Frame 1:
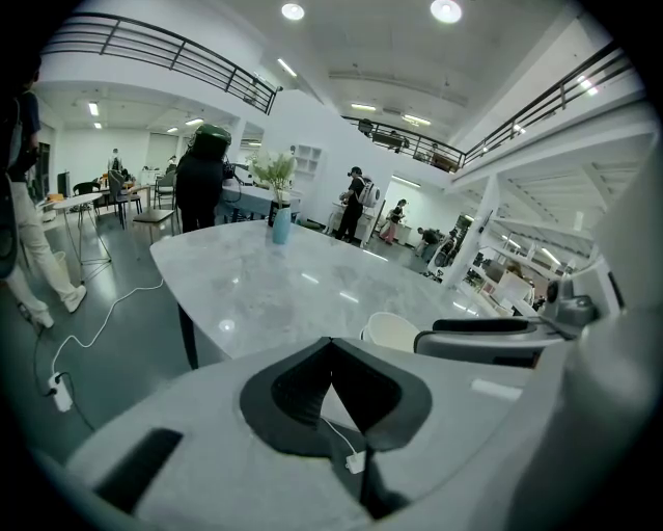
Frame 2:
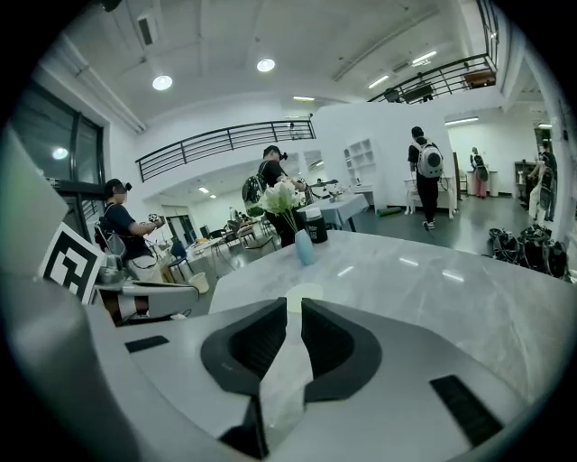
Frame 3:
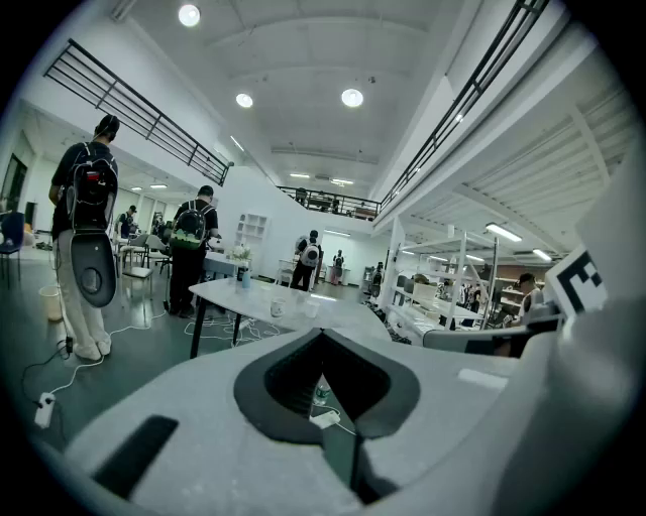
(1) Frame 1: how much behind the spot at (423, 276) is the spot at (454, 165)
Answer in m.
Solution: 2.93
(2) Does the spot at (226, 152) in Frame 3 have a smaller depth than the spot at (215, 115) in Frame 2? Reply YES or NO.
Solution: NO
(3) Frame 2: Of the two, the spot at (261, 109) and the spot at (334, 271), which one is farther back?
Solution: spot at (261, 109)
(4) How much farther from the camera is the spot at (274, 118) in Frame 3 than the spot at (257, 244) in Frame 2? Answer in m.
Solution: 2.15
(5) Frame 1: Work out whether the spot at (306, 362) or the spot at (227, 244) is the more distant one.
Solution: spot at (227, 244)
